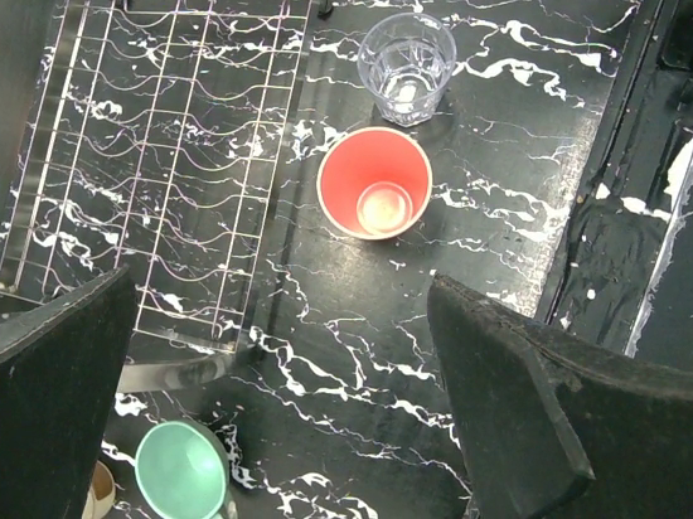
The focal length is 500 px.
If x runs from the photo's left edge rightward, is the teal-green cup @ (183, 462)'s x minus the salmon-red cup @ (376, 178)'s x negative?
yes
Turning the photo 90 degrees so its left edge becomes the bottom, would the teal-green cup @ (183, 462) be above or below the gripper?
below
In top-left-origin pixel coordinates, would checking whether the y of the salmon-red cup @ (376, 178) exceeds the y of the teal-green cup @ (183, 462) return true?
no
